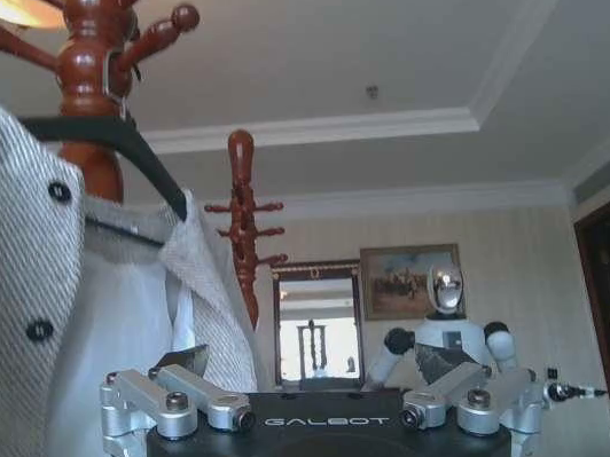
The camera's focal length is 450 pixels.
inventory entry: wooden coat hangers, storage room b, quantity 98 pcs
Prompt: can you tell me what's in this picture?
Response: a robot gripper is in front of a light jacket on a hanger, with wooden coat stands, a mirror, a framed painting and a white robot in the room behind.

Prompt: Estimate the camera's range to the spot at column 312, row 48. Use metres. Return JSON.
Response: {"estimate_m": 2.4}

Prompt: More than 2 m between the camera and the spot at column 393, row 230? Return JSON.
Response: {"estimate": true}

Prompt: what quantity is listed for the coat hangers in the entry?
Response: 98 pcs

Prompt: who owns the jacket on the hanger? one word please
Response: unknown

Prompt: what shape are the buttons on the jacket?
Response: round

Prompt: Compute the depth of the spot at column 372, row 128 in camera coordinates. Use metres. Return JSON.
Response: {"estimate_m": 3.1}

Prompt: camera to the wooden pole seen at column 92, row 50 distance pls
Use metres. Return JSON.
Response: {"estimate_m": 0.5}

